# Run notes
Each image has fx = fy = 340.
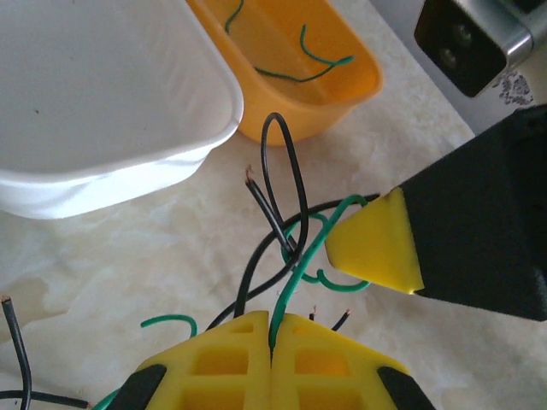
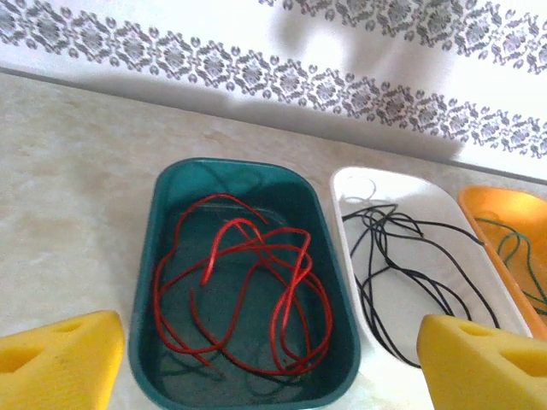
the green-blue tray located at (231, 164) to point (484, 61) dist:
423 millimetres
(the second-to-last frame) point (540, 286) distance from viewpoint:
91 millimetres
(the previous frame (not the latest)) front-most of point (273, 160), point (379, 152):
point (273, 160)
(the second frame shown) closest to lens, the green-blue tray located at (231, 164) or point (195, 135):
the green-blue tray located at (231, 164)
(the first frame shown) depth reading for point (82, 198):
174 millimetres
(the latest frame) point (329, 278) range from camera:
298 millimetres
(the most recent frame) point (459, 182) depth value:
563 millimetres
